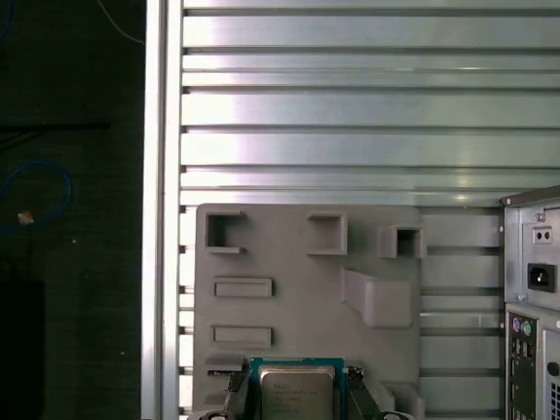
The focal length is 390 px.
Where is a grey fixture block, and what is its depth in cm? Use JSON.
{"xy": [382, 301], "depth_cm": 23.2}
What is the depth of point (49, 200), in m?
1.231
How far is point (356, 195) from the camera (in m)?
0.380
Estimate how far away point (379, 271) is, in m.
0.371
